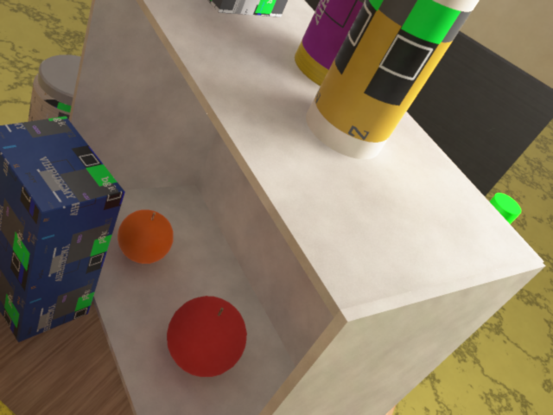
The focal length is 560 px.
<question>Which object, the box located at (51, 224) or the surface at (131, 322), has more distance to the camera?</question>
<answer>surface at (131, 322)</answer>
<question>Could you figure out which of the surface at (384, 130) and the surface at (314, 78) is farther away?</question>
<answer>surface at (314, 78)</answer>
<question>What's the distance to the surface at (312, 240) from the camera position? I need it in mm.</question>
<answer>300</answer>
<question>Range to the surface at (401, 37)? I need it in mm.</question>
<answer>321</answer>
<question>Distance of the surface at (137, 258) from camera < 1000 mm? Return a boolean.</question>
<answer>True</answer>
